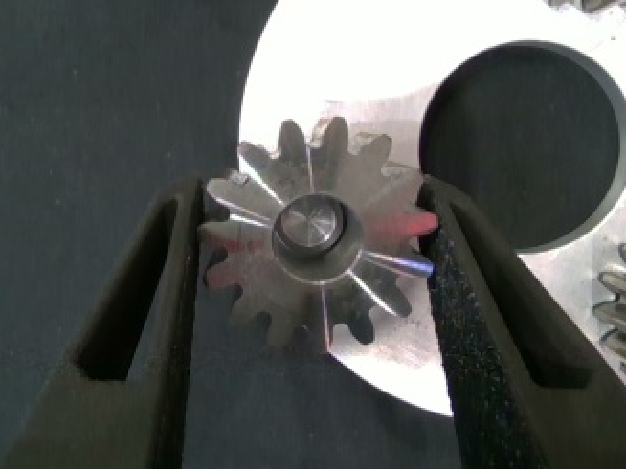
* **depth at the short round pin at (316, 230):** 12 cm.
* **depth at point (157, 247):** 10 cm.
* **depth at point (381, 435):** 17 cm.
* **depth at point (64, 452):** 7 cm.
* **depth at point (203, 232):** 11 cm.
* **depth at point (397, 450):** 17 cm.
